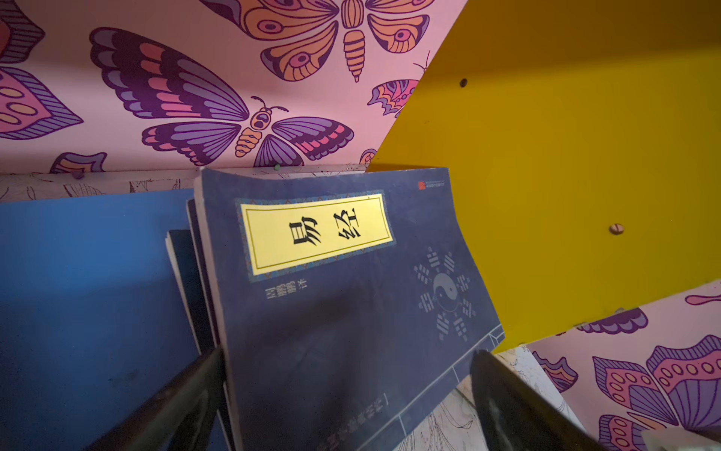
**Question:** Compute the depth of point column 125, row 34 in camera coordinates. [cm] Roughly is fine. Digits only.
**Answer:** 25

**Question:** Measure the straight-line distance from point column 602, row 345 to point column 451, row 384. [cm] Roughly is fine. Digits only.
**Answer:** 46

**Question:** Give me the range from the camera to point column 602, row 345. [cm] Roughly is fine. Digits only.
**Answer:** 42

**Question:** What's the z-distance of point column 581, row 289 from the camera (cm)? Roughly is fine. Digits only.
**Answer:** 15

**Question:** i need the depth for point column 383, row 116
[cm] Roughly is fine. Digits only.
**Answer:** 51

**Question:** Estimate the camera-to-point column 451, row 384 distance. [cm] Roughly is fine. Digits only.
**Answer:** 15

